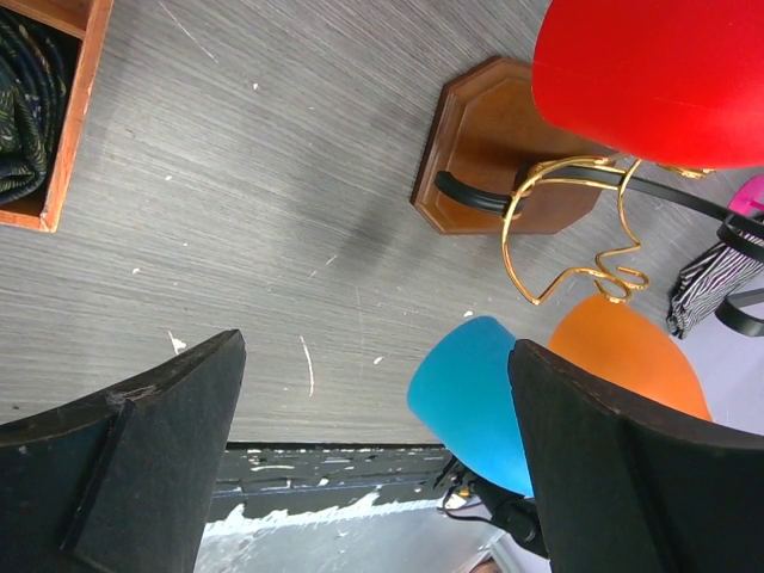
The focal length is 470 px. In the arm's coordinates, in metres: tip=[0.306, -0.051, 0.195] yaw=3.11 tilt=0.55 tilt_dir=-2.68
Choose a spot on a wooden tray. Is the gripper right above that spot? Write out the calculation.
Wooden tray: pixel (80, 18)
Where the gripper would land: (232, 154)
Gap right in the image ≈ -0.057 m
Gap up in the image ≈ 0.077 m
Image right, in the arm's axes = (cos(yaw), sin(yaw)) = (cos(3.11), sin(3.11)) = (-1.000, 0.032)
Image up, in the arm's axes = (-sin(yaw), cos(yaw)) = (-0.032, -1.000)
Move = gap right × image right + gap up × image up = -0.057 × (-1.000, 0.032) + 0.077 × (-0.032, -1.000) = (0.055, -0.079) m
New position = tip + move = (0.306, -0.051) + (0.055, -0.079) = (0.361, -0.130) m
Distance to move = √(0.055² + (-0.079)²) = 0.096 m
Lined up (within 0.02 m)? 0.096 ≥ 0.02, so no
